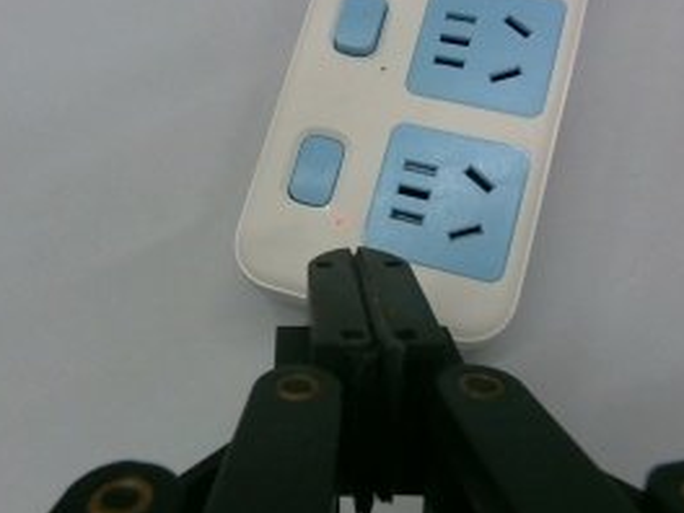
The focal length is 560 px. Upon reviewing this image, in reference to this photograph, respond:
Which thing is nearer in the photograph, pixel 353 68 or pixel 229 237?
pixel 353 68

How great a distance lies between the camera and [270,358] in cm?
16.3

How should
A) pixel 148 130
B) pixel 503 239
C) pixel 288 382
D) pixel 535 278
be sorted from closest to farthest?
pixel 288 382 → pixel 503 239 → pixel 535 278 → pixel 148 130

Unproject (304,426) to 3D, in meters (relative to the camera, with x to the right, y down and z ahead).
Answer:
(-0.004, 0.020, 0.065)

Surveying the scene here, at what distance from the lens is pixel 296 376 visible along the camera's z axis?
7.5 cm

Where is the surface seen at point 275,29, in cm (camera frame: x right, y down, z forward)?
(-2.2, -7.6, 18.6)

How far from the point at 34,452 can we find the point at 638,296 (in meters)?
0.18

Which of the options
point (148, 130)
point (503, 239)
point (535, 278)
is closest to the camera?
point (503, 239)

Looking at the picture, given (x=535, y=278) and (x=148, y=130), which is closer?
(x=535, y=278)

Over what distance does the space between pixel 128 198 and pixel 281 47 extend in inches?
2.77

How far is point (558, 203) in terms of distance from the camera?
166 millimetres

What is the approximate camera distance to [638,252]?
161 mm

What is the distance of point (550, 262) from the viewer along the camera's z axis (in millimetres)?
163

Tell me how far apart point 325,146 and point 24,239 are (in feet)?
0.36

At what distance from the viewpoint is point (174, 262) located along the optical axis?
0.17m

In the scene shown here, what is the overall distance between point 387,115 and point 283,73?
5.5 cm

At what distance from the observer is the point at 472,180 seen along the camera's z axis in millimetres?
138

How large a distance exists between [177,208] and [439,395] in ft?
0.42

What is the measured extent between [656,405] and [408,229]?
0.08 m

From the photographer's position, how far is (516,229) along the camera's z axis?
13.5cm

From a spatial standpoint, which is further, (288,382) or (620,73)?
(620,73)

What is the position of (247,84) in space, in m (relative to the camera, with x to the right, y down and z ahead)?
(-0.031, -0.057, 0.183)

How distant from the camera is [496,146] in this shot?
13.9 cm
